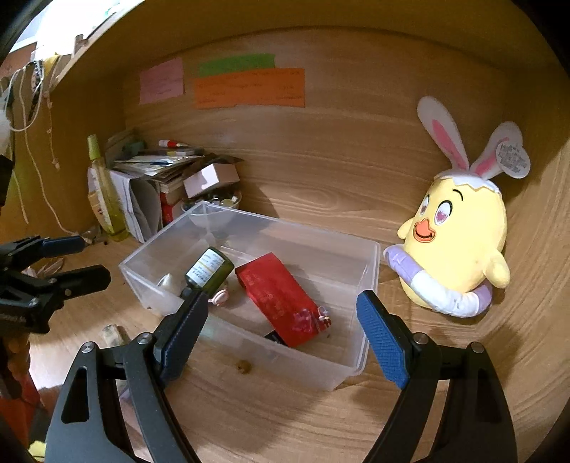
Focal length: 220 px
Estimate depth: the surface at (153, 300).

0.21 m.

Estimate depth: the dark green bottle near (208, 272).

0.24 m.

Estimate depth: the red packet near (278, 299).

0.24 m.

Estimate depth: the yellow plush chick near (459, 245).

0.17 m.

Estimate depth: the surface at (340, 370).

0.13 m.

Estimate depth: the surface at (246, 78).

0.28 m.

